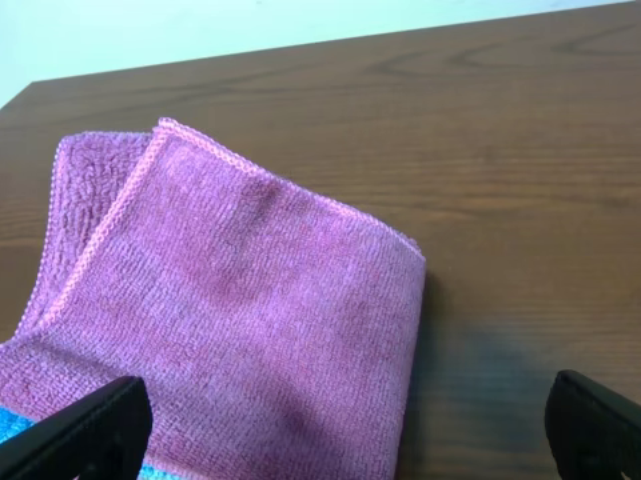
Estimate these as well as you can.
Input: I want to know how far the spot at pixel (x=167, y=299) is from the camera. Use m. Digits only.
Output: 0.172
Input: Let me know the depth of the spot at pixel (x=410, y=182). Use m. Digits only.
Output: 0.344
Input: How far away does the spot at pixel (x=484, y=310) sit from the point where this was shot? Use m. Digits only.
Output: 0.251
Input: How much farther into the scene does the spot at pixel (x=365, y=86) lie than the spot at pixel (x=347, y=428)? Use m. Digits only.
Output: 0.308
Input: Depth estimate for the spot at pixel (x=488, y=72), please. Use m. Digits only.
Output: 0.439
